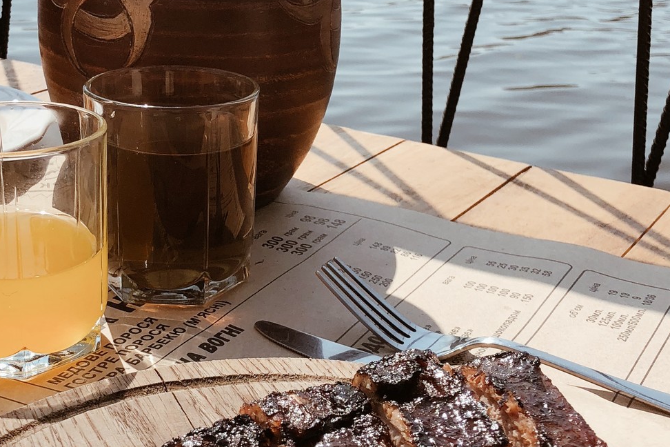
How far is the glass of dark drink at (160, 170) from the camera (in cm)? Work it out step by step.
Endpoints: (170, 66), (170, 303)
Real span ≈ 10.3 cm
Apparent span = 303 − 66 = 237 px
Focal length ≈ 1210 px
Distance from the camera = focal length × real span ÷ apparent span = 1210 × 10.3 ÷ 237 = 52.6 cm
